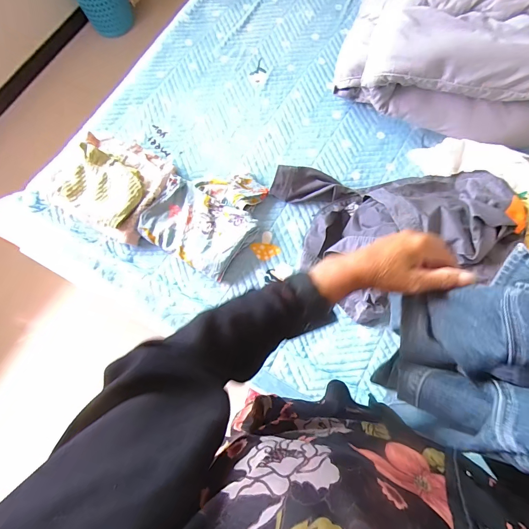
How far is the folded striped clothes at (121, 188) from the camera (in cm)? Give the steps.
Opposite edges: (66, 162), (148, 206)
Physical size ≈ 24.6 cm
Apparent size = √((148 − 66)² + (206 − 162)²) = 93 px
Focal length ≈ 330 px
Depth = focal length × physical size / apparent size = 330 × 24.6 / 93 = 87.3 cm
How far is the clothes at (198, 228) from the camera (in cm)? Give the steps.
Opposite edges: (154, 201), (239, 252)
Physical size ≈ 26.5 cm
Apparent size = √((239 − 154)² + (252 − 201)²) = 99 px
Depth = focal length × physical size / apparent size = 330 × 26.5 / 99 = 88.3 cm
